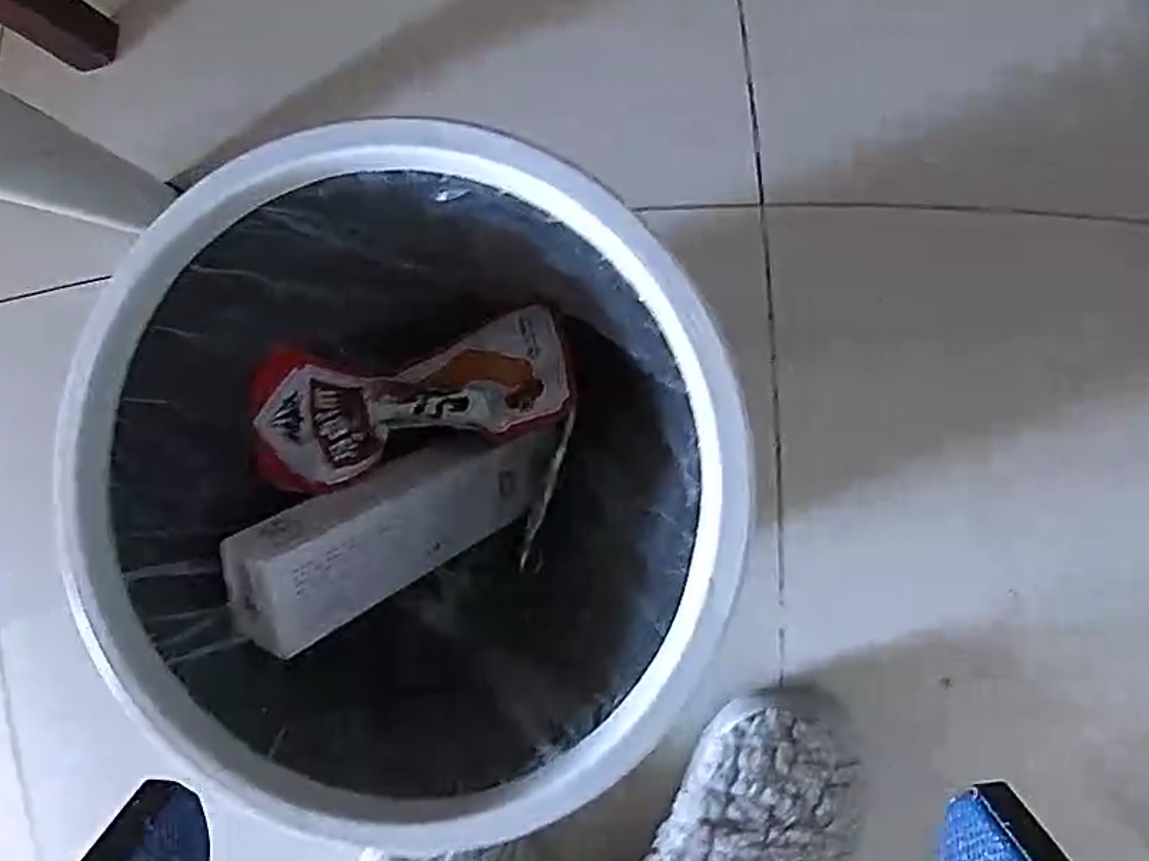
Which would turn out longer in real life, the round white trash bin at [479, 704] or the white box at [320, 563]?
the round white trash bin
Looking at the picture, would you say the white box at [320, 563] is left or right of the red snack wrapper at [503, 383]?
left
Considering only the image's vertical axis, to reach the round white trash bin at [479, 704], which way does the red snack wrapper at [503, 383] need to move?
down
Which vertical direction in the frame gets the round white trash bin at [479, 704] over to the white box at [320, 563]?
up
